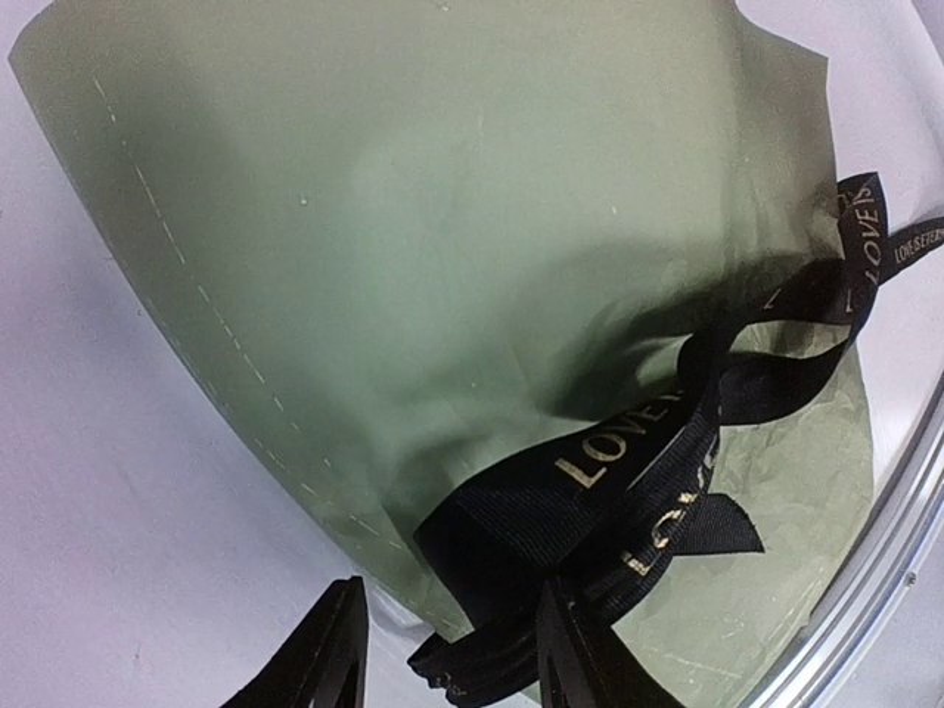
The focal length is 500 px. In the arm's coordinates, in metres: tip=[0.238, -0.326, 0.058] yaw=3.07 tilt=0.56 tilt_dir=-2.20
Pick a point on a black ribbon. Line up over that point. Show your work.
Black ribbon: at (595, 508)
Spot straight below the gripper: (455, 591)
Error right in the picture ≈ 0.025 m
Error up in the picture ≈ 0.019 m
Picture right, in the arm's axes = (cos(yaw), sin(yaw)) = (cos(3.07), sin(3.07)) = (-0.997, 0.072)
Picture up, in the arm's axes = (-sin(yaw), cos(yaw)) = (-0.072, -0.997)
Move = error right × picture right + error up × picture up = 0.025 × (-0.997, 0.072) + 0.019 × (-0.072, -0.997) = (-0.026, -0.017) m
Target = tip + move = (0.238, -0.326) + (-0.026, -0.017) = (0.212, -0.343) m
Length of the move = √((-0.026)² + (-0.017)²) = 0.031 m
Lined up to begin with (within 0.02 m)? 0.031 ≥ 0.02, so no
